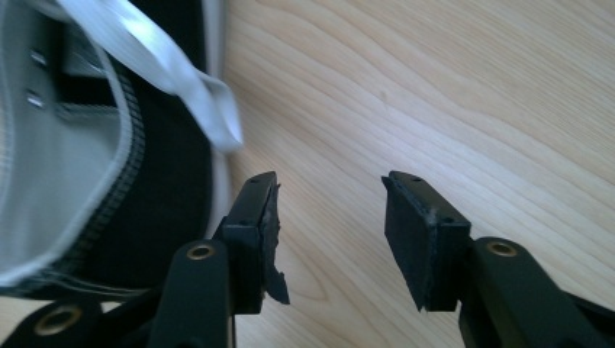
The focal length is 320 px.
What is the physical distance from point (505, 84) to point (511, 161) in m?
0.043

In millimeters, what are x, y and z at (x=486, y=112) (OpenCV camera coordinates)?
(95, -33, 166)

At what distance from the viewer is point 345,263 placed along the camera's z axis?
0.496ft

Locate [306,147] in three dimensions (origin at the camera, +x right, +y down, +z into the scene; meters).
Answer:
(0.000, -0.014, 0.166)

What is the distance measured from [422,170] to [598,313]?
0.345ft

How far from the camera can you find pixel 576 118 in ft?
0.534

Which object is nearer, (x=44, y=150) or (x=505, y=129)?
(x=44, y=150)

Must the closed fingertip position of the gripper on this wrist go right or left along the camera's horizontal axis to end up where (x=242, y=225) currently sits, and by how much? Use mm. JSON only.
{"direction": "left", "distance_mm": 24}

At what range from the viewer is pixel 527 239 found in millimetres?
149

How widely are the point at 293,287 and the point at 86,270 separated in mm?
85

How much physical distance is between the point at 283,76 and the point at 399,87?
64mm

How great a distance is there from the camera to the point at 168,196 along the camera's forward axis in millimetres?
111

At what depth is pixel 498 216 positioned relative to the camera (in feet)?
0.501

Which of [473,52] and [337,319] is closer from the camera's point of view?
[337,319]

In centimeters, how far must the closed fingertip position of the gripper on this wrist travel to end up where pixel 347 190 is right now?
4.9

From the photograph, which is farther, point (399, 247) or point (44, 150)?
point (44, 150)

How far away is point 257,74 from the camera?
0.178 metres

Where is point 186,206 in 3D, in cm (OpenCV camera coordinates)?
(-4.5, 1.2, 11.7)

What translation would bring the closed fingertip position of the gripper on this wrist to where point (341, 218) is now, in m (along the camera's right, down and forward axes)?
(0.008, 0.015, 0.044)

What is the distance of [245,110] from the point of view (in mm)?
173

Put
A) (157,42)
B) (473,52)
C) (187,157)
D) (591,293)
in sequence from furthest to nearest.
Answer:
(473,52) > (591,293) > (187,157) > (157,42)

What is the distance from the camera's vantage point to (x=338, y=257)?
0.152 meters

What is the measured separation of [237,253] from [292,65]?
133mm

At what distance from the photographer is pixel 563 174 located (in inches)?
6.15

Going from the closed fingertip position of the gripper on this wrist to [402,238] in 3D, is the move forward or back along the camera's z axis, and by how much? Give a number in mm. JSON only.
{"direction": "back", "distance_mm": 23}

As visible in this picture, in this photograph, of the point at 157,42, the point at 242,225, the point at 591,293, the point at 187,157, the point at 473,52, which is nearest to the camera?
the point at 242,225
